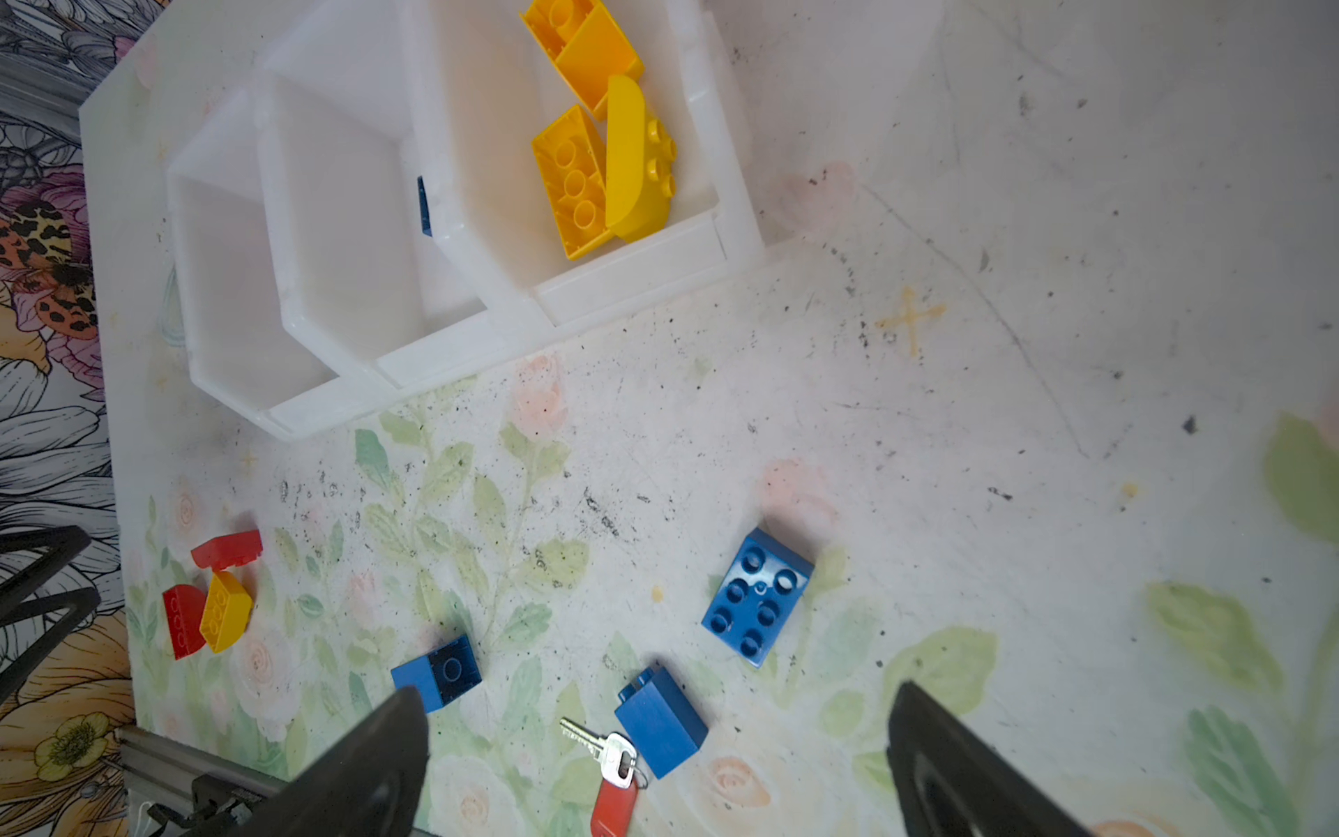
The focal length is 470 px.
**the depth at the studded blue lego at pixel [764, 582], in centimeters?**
approximately 20.9 cm

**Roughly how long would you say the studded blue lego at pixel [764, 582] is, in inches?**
approximately 2.0 in

